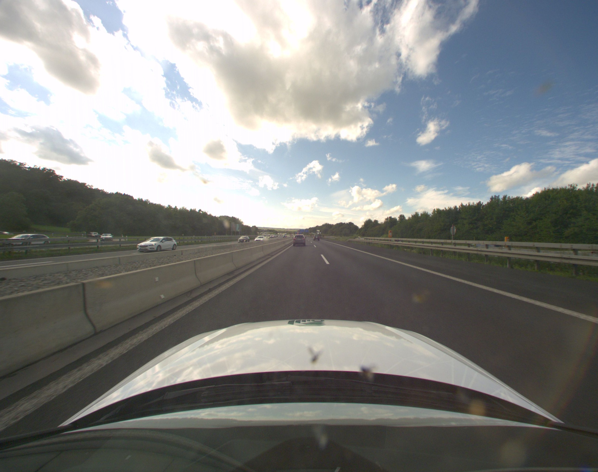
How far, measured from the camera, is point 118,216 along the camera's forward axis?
68990 millimetres

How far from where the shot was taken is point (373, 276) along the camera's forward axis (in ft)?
26.9

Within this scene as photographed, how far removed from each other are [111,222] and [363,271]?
87.1 meters

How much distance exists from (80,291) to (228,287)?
11.3 feet

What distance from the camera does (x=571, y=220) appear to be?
39785 mm

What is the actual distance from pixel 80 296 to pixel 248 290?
3.45m

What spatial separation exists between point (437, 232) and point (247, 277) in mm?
73826

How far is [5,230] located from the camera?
260 ft

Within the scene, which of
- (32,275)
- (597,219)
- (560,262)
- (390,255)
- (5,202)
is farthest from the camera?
(5,202)

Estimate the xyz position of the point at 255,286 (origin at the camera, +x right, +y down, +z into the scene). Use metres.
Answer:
(-1.47, 1.57, 6.90)

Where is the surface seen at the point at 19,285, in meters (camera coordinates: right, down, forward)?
(-5.13, 0.92, 4.04)

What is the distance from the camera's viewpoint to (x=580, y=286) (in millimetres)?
6173

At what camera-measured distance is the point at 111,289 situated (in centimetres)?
409

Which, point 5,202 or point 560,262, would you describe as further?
point 5,202

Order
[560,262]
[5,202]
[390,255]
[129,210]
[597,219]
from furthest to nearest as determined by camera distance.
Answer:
1. [5,202]
2. [129,210]
3. [597,219]
4. [390,255]
5. [560,262]

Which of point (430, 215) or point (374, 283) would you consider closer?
point (374, 283)

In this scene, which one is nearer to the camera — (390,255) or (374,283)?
(374,283)

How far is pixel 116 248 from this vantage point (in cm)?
2364

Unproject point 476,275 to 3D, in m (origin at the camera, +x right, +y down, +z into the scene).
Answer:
(6.17, 1.43, 7.94)

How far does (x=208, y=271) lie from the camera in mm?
7998

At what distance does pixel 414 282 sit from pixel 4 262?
2213cm

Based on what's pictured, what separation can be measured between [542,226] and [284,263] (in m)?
57.1

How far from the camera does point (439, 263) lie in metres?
11.5
